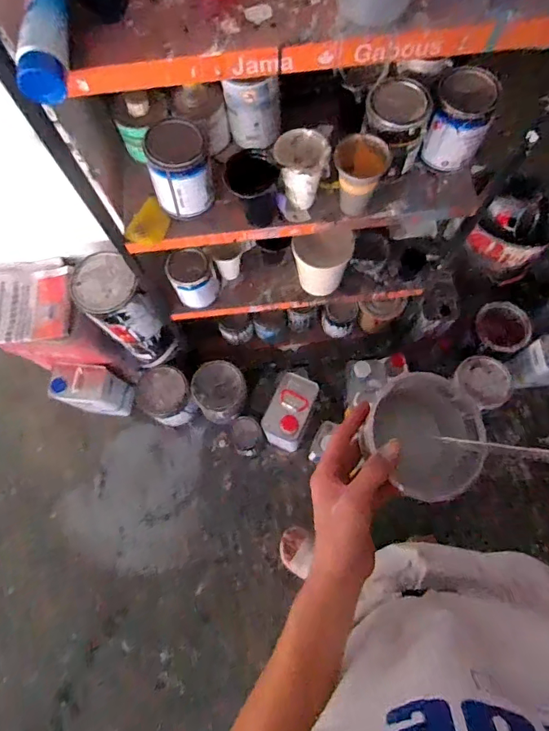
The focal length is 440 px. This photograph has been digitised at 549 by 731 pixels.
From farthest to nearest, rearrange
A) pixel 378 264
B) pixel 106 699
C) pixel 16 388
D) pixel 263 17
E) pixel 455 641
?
pixel 16 388
pixel 106 699
pixel 378 264
pixel 263 17
pixel 455 641

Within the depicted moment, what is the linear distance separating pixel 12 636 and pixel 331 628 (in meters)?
1.41

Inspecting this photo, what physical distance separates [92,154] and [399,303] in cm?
90.0

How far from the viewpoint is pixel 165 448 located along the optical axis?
1.44m

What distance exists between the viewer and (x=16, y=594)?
53.75 inches

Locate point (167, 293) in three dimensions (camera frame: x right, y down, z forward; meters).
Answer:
(-0.268, -0.182, 1.109)

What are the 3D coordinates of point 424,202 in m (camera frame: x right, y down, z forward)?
(0.292, -0.318, 0.861)

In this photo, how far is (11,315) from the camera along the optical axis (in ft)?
3.42

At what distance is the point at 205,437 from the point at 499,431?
94.3 centimetres

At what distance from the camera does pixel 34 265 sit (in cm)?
106.6

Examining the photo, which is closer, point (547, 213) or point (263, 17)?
point (263, 17)

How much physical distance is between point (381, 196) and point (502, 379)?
722 mm

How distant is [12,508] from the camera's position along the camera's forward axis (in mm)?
1408

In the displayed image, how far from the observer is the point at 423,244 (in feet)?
3.48

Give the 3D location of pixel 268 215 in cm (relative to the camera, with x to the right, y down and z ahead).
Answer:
(-1.1, -28.0, 82.2)

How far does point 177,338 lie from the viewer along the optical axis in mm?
1261

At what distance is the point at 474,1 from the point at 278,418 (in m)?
0.91

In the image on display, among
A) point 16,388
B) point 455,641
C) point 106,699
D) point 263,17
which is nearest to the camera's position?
point 455,641

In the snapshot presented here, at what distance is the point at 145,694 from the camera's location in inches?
50.23

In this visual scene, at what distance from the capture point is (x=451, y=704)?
26.6cm

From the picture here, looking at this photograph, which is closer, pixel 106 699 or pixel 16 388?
pixel 106 699

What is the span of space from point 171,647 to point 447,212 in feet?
4.75

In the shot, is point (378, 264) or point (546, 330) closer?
point (378, 264)
